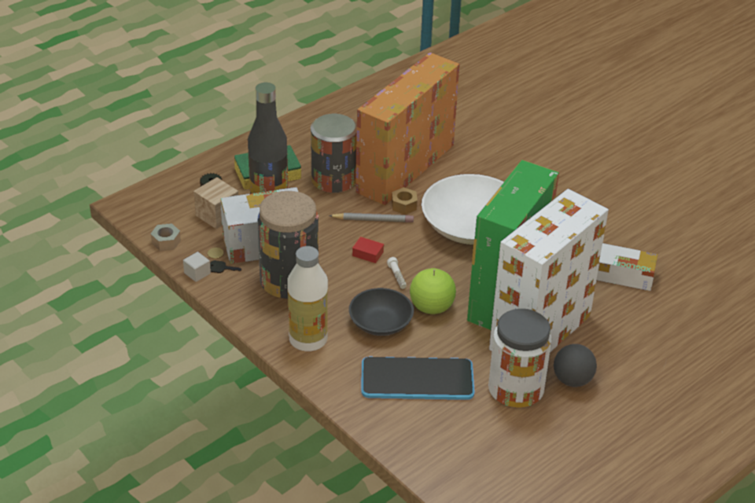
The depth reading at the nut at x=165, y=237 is 208 cm.
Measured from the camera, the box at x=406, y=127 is 213 cm away.
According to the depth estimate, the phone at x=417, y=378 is 188 cm from the camera.
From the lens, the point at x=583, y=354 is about 185 cm away.
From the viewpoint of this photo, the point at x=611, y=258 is 204 cm away.
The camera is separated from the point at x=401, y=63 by 250 cm.
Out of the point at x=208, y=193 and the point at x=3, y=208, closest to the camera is the point at x=208, y=193.
